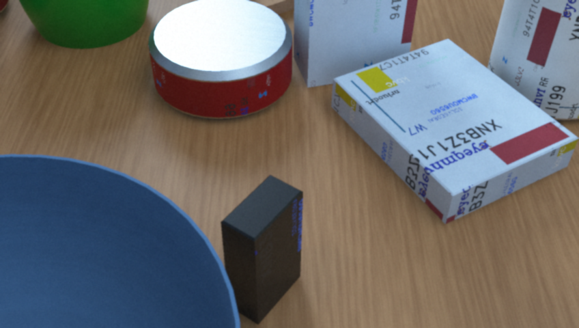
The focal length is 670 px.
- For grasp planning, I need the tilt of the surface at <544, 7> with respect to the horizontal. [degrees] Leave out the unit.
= 90
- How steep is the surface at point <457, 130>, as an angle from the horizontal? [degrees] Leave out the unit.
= 0
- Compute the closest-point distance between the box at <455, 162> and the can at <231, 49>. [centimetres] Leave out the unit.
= 2.9
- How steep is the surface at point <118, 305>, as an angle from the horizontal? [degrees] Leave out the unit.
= 41
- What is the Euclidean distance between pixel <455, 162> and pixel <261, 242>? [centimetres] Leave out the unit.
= 12.6
